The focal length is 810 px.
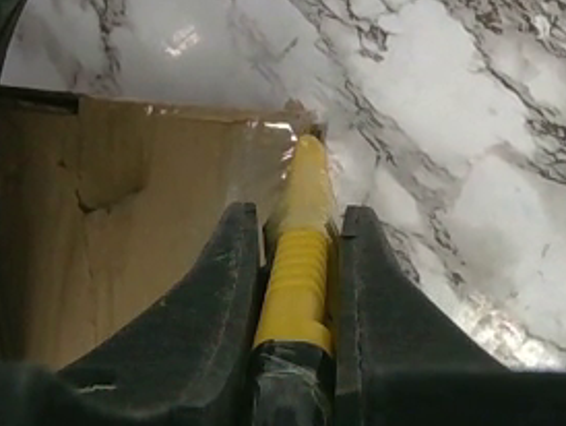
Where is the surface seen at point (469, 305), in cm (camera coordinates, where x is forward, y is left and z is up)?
(26.7, -6.1, -3.0)

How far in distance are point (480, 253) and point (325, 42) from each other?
0.087m

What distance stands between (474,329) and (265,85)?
106 mm

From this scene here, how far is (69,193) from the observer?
21.4 centimetres

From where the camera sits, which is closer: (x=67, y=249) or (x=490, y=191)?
(x=67, y=249)

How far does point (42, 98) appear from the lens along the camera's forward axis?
21.3 cm

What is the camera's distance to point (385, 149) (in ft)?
0.885

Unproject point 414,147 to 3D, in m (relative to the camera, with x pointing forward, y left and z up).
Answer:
(0.269, -0.044, 0.022)

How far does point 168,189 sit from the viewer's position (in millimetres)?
212

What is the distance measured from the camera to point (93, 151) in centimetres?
21.3

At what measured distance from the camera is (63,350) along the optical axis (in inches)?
8.42

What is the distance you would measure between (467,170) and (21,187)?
0.140 metres

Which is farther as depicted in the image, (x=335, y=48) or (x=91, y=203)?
(x=335, y=48)

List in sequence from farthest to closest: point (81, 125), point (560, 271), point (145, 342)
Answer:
point (560, 271) > point (81, 125) > point (145, 342)

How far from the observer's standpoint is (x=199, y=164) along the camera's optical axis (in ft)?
0.692

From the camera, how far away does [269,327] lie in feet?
0.345

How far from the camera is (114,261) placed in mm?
213

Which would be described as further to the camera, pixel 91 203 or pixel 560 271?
pixel 560 271

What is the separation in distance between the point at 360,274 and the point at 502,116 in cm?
17.2

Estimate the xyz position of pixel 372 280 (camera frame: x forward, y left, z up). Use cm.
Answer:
(10.9, -1.2, -0.9)

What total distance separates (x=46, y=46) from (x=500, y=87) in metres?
0.155

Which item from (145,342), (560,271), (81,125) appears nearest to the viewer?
(145,342)
